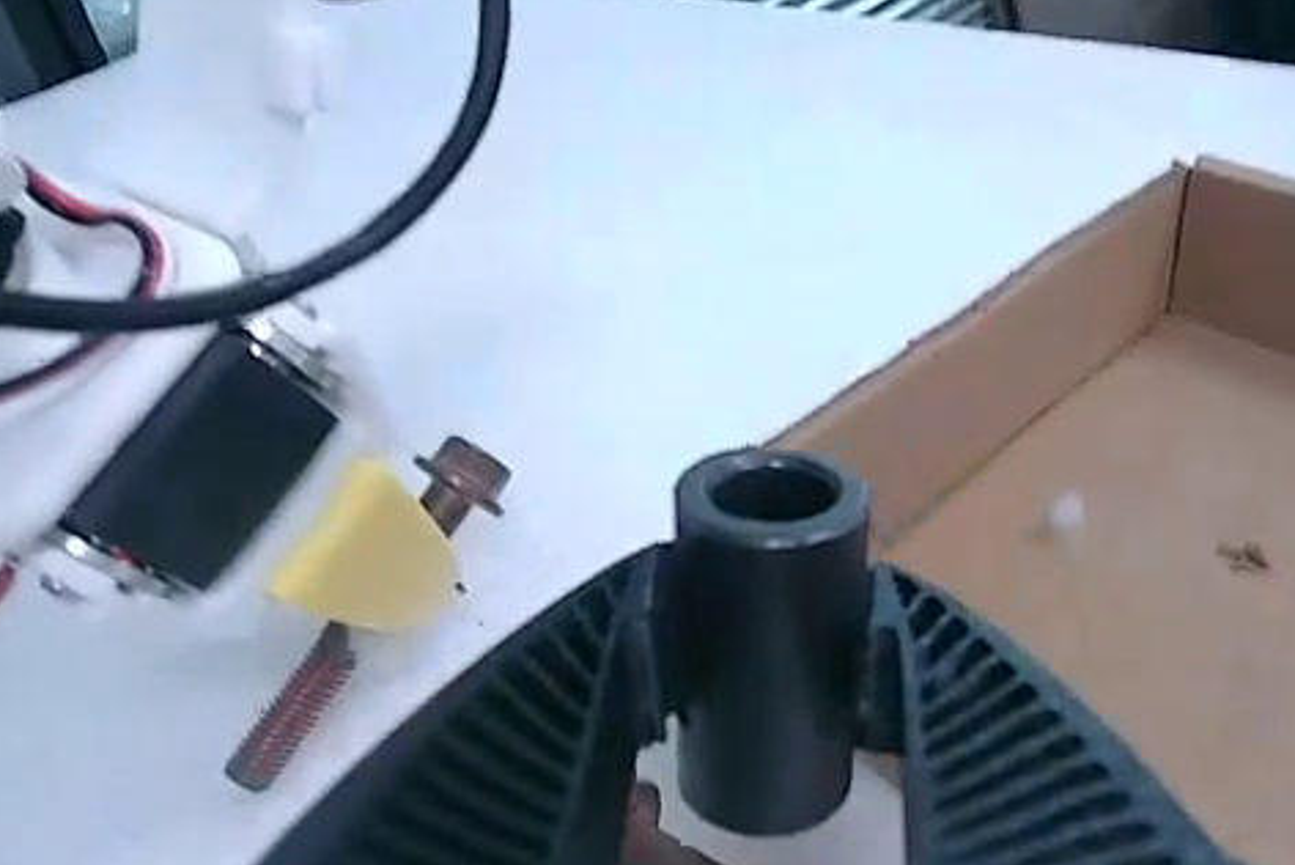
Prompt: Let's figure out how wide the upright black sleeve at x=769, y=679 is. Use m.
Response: approx. 0.021 metres

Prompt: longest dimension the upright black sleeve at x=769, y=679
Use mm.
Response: approx. 38 millimetres

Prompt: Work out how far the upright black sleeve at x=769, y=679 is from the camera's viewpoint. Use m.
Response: approx. 0.118 metres

